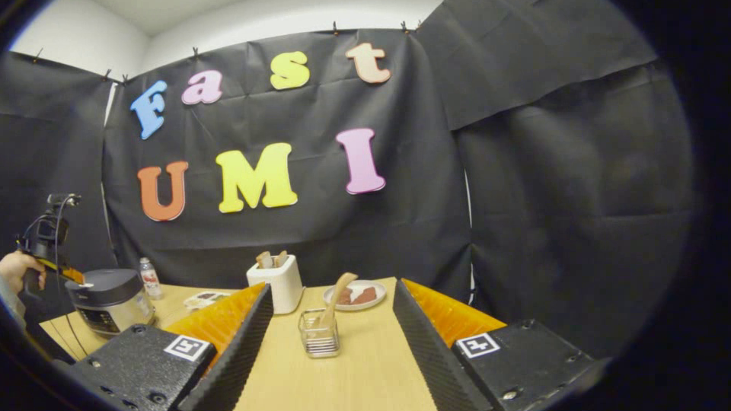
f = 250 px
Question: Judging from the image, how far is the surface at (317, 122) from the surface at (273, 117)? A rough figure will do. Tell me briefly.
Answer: The distance from the surface at (317, 122) to the surface at (273, 117) is 21 cm.

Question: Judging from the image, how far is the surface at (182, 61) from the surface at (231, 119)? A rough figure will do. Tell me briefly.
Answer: The distance from the surface at (182, 61) to the surface at (231, 119) is 57 cm.

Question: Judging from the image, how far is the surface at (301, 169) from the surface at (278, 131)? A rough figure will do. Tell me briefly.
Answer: The distance from the surface at (301, 169) to the surface at (278, 131) is 23 cm.

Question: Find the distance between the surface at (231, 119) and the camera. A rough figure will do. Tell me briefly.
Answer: The surface at (231, 119) has a depth from the camera of 94 cm.

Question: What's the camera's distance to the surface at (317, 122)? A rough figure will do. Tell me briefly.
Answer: The distance between the lens and the surface at (317, 122) is 102 cm.

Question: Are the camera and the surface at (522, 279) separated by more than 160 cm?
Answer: No

